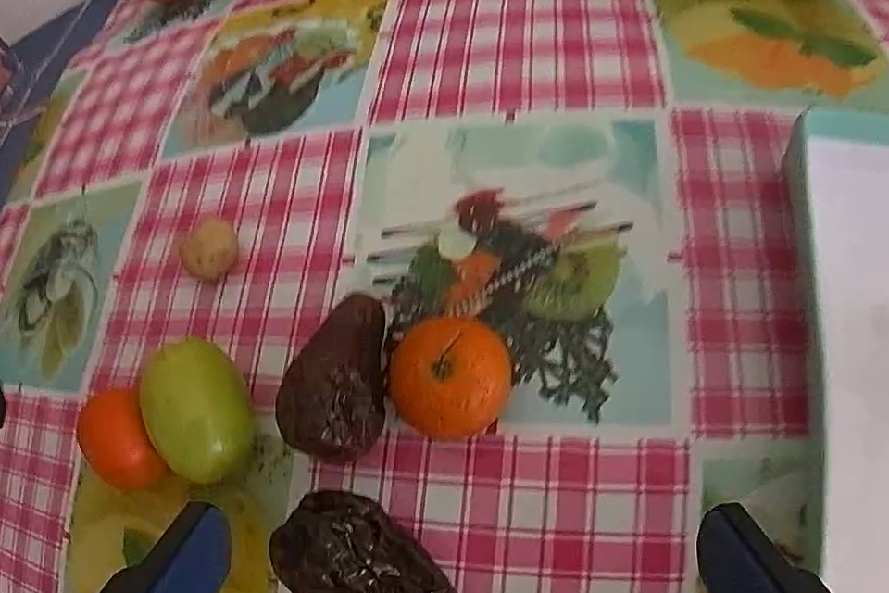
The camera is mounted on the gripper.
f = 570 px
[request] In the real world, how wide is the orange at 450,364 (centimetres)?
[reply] 3.5 centimeters.
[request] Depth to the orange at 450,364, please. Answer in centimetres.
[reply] 15.7 centimeters.
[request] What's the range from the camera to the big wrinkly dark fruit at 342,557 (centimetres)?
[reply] 14.2 centimeters.
